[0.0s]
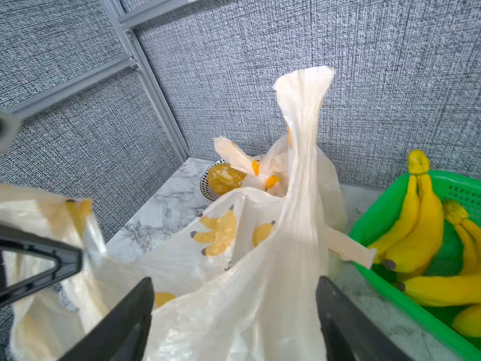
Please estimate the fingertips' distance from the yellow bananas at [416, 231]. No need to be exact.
0.41 meters
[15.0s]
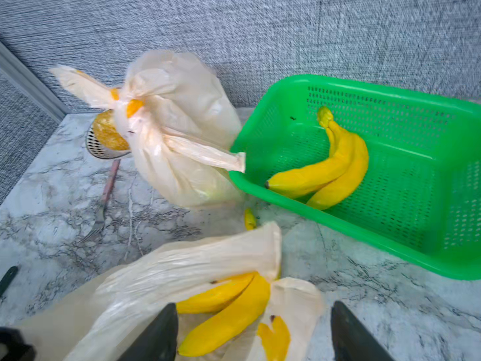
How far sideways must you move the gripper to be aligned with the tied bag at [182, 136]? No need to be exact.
left by 0.10 meters
